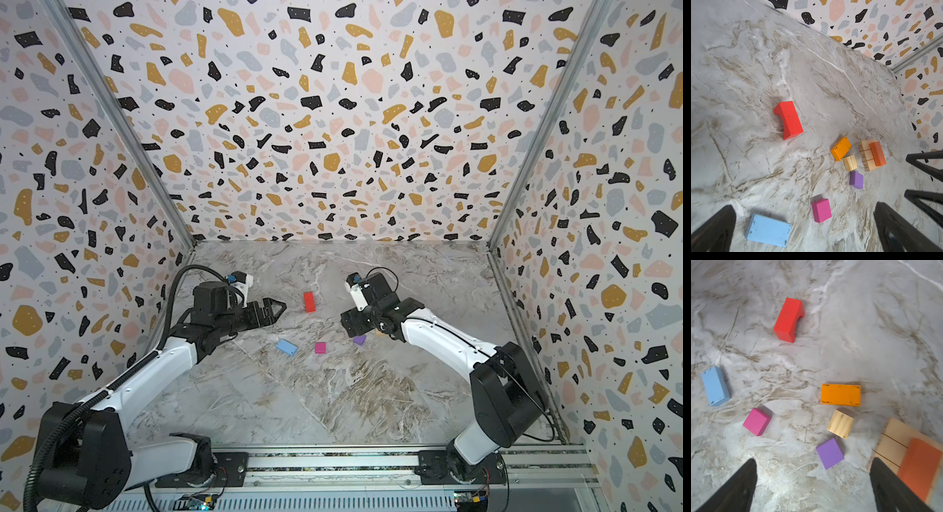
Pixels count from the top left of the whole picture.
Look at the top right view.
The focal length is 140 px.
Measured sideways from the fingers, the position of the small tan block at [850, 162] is 0.106 metres right.
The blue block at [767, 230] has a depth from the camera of 0.202 metres.
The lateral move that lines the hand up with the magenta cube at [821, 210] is 0.029 metres right.
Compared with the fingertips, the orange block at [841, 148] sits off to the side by 0.083 metres right.
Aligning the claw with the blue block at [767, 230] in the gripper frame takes 0.053 metres left and 0.119 metres down.
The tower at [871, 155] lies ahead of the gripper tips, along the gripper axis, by 0.255 metres.
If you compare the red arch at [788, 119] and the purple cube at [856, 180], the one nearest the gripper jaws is the red arch.
